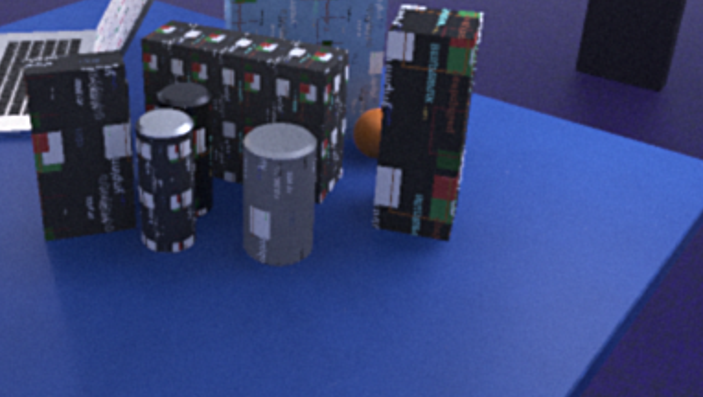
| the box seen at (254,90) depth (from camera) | 34.1 in |
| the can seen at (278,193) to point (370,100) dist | 11.4 in |
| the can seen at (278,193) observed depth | 30.0 in |
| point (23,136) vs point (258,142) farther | point (23,136) |
